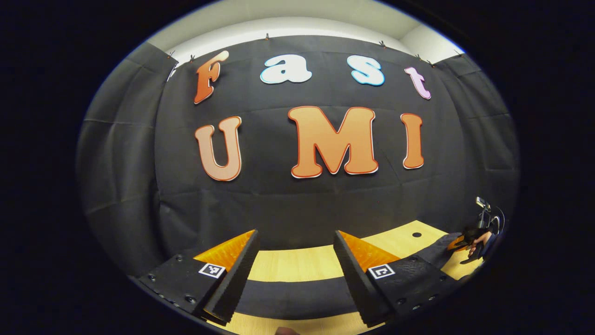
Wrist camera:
- Work out how far the table @ (297, 263) is from the camera's viewpoint. Answer in a sentence.
- The distance from the camera to the table @ (297, 263) is 476 mm.
- Can you tell how far point (383, 262) is from the camera? Tell me briefly.
- The camera sees point (383, 262) at a depth of 70 mm.
- For the log: distance between point (383, 262) and the table @ (297, 263)? Tell me briefly.
- distance from point (383, 262) to the table @ (297, 263) is roughly 529 mm
- Tell me the distance from the camera to point (424, 168). Tell me briefly.
- The photo places point (424, 168) at a depth of 505 mm.
- distance camera point (390, 92)
Tell me briefly.
- Point (390, 92) lies at roughly 495 mm from the camera.
- Please tell me the depth of point (391, 120) as seen from the camera. Tell me briefly.
- The camera sees point (391, 120) at a depth of 519 mm.
